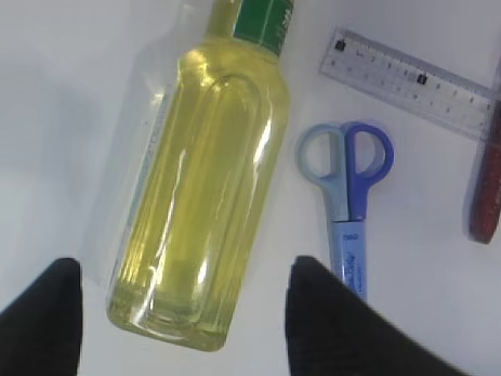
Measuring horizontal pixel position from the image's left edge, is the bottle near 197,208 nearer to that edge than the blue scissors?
yes
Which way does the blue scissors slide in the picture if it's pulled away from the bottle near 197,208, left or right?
right
